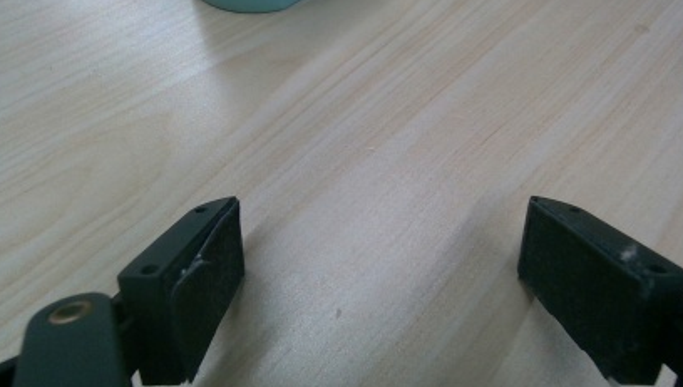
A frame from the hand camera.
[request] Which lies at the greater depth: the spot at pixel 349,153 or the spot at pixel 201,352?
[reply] I think the spot at pixel 349,153.
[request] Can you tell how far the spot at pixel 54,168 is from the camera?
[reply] Estimated at 12.1 centimetres.
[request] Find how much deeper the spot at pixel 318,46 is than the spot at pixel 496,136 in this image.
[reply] Roughly 2.2 centimetres farther from the camera.
